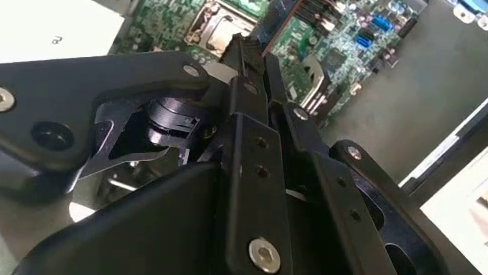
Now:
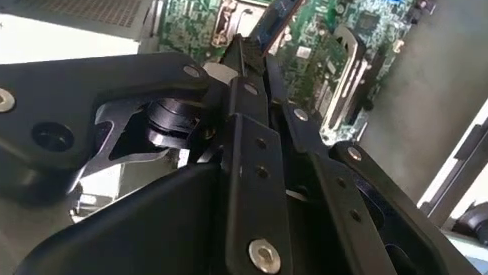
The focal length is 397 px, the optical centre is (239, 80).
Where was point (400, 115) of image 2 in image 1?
hidden
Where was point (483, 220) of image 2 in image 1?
hidden
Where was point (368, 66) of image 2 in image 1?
[324, 100]
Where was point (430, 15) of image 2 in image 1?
[391, 68]
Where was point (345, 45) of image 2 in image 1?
[311, 75]
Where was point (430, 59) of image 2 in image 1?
[381, 108]
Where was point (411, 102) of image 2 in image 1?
hidden
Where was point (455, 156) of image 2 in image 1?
hidden
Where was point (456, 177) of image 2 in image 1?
hidden
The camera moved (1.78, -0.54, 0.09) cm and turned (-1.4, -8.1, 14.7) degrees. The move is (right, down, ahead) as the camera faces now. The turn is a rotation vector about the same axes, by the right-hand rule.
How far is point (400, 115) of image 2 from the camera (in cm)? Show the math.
In image 1: hidden, so can't triangulate
Estimated depth: about 39.6 cm
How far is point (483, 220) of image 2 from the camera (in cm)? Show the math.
In image 1: hidden, so can't triangulate
Estimated depth: about 57.2 cm
